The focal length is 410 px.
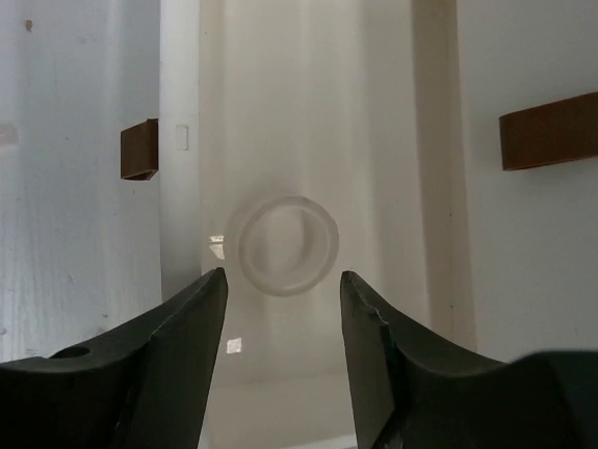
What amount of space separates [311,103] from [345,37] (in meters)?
0.045

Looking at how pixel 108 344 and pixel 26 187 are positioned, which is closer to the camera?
pixel 108 344

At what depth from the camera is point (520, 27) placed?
0.516ft

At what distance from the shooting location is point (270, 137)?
223mm

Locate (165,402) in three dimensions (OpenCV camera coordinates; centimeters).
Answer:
(-2.7, 3.6, 8.1)

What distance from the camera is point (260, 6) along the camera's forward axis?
0.726 ft

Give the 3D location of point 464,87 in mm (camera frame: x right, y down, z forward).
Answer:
(75, -62, 184)

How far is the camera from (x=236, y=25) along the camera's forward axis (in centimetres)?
21.7

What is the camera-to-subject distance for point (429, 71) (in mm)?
243

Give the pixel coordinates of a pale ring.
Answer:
(282, 243)

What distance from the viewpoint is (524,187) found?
0.156 meters

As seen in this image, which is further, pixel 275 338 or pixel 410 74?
pixel 410 74

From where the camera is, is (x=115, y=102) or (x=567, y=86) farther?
(x=115, y=102)

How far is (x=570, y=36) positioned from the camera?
139 millimetres

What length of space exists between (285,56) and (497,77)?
0.366ft

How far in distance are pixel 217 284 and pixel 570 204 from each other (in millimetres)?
123

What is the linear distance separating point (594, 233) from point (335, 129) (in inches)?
5.54

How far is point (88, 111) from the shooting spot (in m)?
0.260
